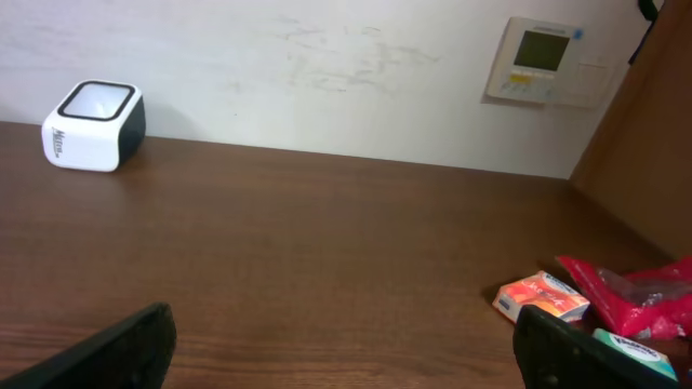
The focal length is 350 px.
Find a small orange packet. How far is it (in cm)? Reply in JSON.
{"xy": [539, 291], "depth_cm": 35.1}
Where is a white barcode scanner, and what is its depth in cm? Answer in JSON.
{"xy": [94, 125], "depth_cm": 44.4}
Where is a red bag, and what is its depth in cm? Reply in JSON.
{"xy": [642, 300], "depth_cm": 33.8}
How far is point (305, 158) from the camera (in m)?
0.606
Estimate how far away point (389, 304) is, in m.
0.341
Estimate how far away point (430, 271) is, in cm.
39.5
